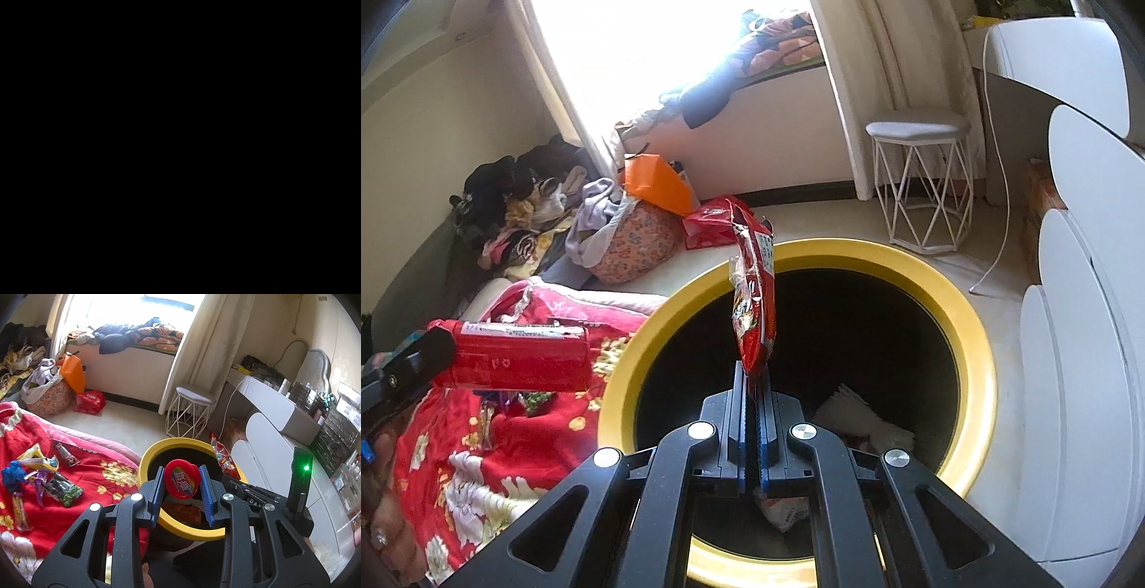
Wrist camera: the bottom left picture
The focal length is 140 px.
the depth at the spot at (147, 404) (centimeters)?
144.0 cm
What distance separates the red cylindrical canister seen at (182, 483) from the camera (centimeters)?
10.6 cm
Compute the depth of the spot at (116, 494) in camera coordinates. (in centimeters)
21.4 cm
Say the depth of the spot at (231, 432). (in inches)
43.0 in
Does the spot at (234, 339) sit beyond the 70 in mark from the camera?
No
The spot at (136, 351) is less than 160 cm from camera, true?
Yes
